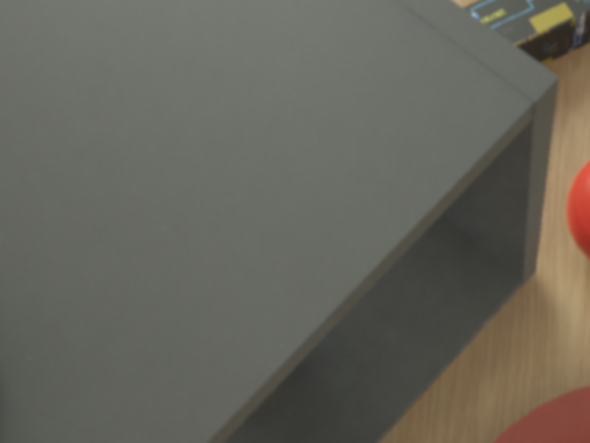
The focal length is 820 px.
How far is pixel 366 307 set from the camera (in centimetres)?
49.7

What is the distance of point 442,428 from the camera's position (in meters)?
0.48

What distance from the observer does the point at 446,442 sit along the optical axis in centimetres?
47.2

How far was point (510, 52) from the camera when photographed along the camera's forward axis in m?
0.28

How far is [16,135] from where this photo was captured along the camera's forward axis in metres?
0.31

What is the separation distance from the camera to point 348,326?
1.629 feet

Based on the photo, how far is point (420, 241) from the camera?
19.79 inches

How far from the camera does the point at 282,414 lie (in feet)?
1.60
